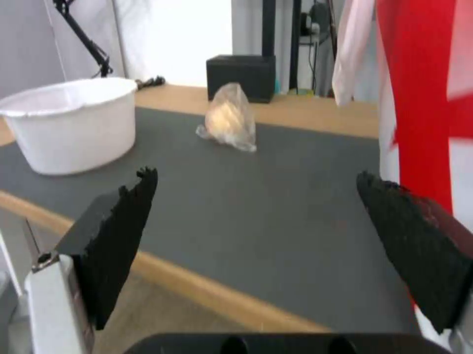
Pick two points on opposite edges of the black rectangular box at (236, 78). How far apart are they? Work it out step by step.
Real size: about 21.3 cm
Opposite edges: (207, 78), (275, 79)
Size in pixels = sqrt((275 - 207)^2 + (79 - 78)^2) = 68 px
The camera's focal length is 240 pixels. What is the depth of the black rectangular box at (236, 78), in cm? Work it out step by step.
Depth = focal length * real size / size in pixels = 240 * 21.3 / 68 = 75.2 cm
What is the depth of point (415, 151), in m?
0.191
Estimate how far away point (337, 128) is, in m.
0.551
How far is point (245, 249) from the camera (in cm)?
28.9
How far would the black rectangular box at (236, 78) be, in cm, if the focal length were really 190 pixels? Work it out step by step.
Depth = focal length * real size / size in pixels = 190 * 21.3 / 68 = 59.5 cm
